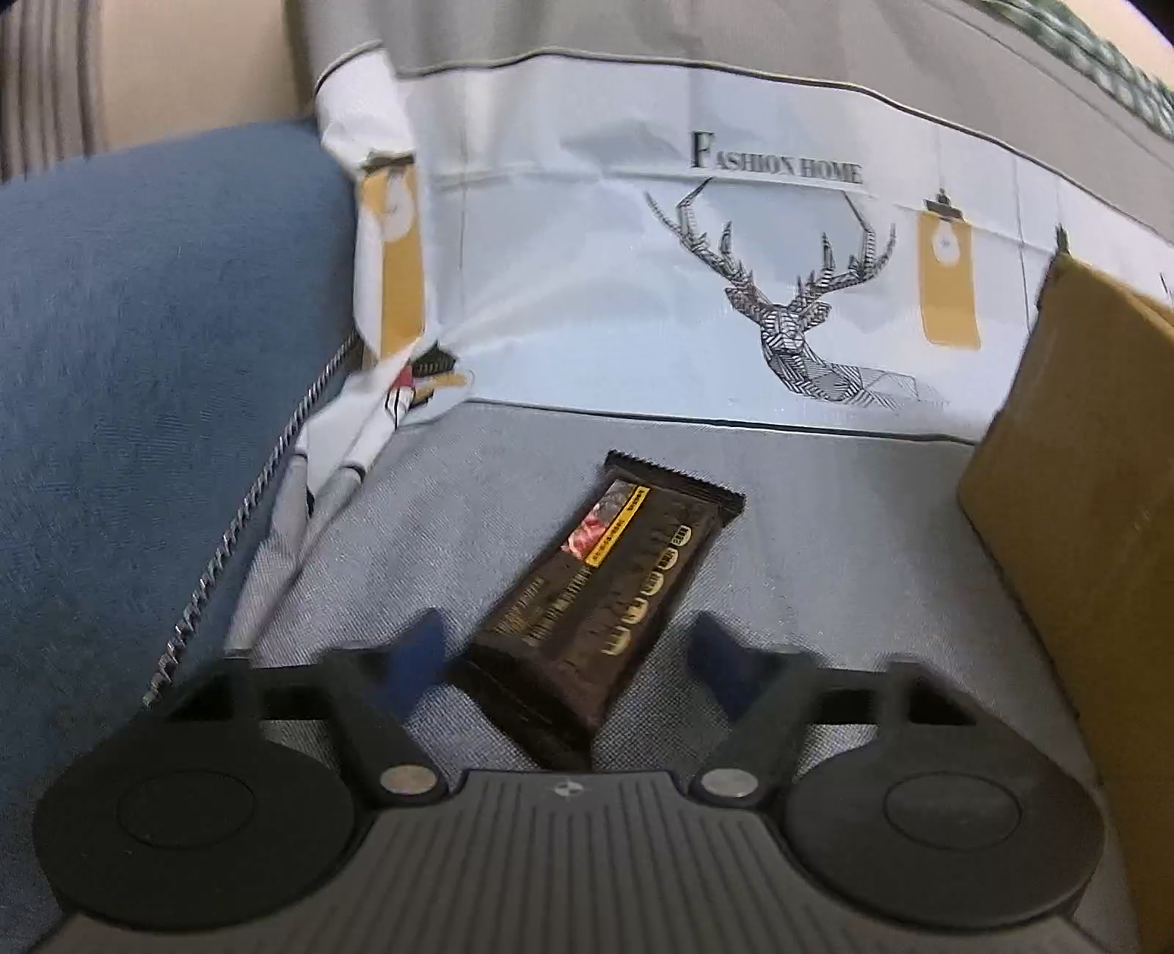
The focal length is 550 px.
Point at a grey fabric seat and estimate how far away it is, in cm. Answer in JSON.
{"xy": [822, 530], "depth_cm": 20.1}
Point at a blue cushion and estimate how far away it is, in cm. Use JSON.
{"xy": [147, 330], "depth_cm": 10.9}
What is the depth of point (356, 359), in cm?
26.5
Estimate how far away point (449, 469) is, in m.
0.228
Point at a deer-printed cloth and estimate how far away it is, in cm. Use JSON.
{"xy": [734, 256], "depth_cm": 34.3}
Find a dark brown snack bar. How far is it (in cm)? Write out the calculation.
Pixel: (607, 579)
Edge pixels: (530, 565), (656, 639)
Size in pixels = sqrt((656 - 530)^2 + (639 - 565)^2) = 146 px
Real size ≈ 4.5 cm
Distance = focal length * real size / size in pixels = 550 * 4.5 / 146 = 17.0 cm
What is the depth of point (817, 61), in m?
0.285
